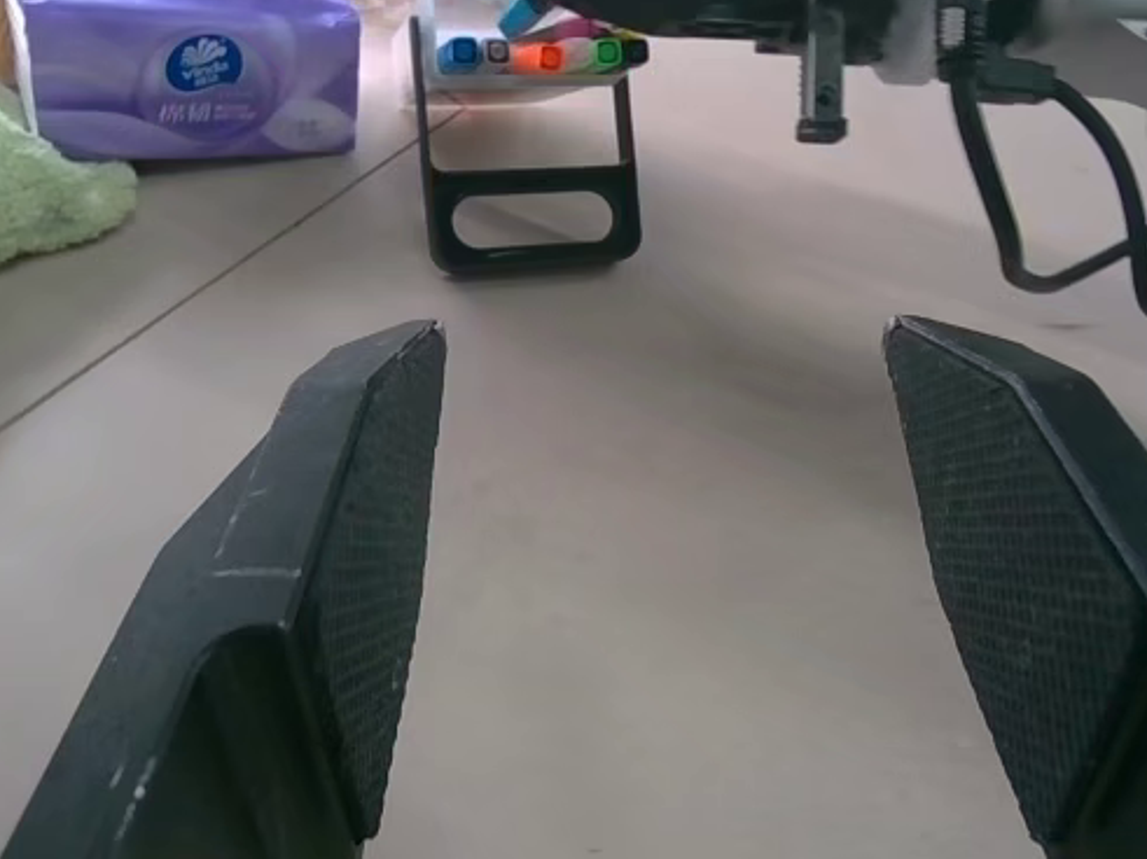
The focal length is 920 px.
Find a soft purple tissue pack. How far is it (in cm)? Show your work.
Location: (213, 47)
Opposite edges: (15, 45), (358, 45)
Apparent size = 358 - 15 = 343 px
Real size: about 11.8 cm
Distance = focal length * real size / apparent size = 920 * 11.8 / 343 = 31.7 cm
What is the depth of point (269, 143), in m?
0.365
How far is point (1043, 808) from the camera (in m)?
0.069
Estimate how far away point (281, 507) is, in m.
0.065
